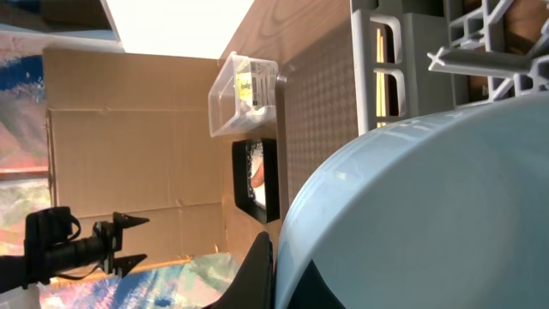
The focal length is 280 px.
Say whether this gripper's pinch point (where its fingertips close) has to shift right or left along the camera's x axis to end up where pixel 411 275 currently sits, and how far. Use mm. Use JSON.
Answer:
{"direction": "right", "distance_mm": 64}

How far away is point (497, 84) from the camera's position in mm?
190

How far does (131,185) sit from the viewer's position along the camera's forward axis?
41.03 inches

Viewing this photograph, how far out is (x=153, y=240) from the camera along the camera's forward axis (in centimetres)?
107.2

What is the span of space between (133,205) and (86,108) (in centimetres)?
38.8

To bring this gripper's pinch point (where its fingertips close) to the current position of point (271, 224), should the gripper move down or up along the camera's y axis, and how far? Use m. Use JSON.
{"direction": "down", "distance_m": 0.131}

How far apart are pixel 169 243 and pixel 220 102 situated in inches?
24.86

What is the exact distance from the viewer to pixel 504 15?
7.52 inches

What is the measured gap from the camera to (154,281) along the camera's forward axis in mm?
1081

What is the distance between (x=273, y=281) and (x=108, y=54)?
1.178 meters

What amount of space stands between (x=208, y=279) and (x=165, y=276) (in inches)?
6.69

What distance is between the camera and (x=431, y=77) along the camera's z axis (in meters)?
0.211

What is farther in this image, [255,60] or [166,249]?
[166,249]

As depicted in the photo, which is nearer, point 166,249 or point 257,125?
point 257,125

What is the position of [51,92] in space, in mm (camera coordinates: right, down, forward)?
(-758, -210, 949)

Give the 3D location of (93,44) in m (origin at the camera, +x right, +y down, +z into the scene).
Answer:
(-0.633, -0.386, 0.976)

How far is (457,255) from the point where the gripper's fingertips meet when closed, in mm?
94

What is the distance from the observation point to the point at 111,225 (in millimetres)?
609

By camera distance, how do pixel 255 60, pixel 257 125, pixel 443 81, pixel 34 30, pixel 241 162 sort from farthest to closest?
pixel 34 30 > pixel 241 162 > pixel 257 125 > pixel 255 60 > pixel 443 81

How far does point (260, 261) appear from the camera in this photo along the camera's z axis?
0.071 meters

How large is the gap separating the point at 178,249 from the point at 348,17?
1.046 meters

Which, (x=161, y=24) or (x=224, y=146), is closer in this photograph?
(x=161, y=24)

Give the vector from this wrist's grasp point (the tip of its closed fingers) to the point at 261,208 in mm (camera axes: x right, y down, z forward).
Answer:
(-27, 103, 607)

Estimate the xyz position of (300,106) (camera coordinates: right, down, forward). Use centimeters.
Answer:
(5.0, -8.3, 48.9)

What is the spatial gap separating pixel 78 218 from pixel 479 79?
118.4 cm

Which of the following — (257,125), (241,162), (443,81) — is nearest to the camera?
(443,81)

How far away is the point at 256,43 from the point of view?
698 millimetres
